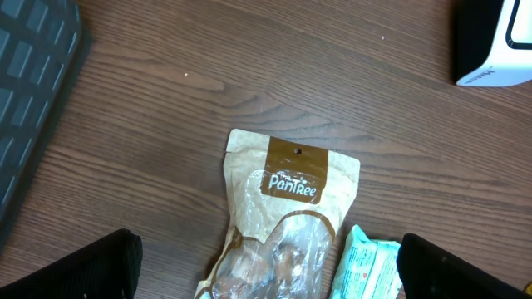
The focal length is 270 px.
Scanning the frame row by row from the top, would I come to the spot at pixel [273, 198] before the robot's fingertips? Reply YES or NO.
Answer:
YES.
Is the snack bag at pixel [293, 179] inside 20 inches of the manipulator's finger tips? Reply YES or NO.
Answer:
YES.
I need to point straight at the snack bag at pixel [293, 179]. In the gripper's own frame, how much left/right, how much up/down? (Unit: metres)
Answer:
Right: 0.028 metres, down: 0.081 metres.
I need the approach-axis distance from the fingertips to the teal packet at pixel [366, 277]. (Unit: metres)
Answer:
0.129 metres.
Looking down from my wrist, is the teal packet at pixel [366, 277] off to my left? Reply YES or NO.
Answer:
NO.
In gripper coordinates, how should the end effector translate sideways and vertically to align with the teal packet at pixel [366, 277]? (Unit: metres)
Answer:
Right: 0.109 metres, down: 0.179 metres.
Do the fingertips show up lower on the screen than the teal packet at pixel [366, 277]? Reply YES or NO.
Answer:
NO.
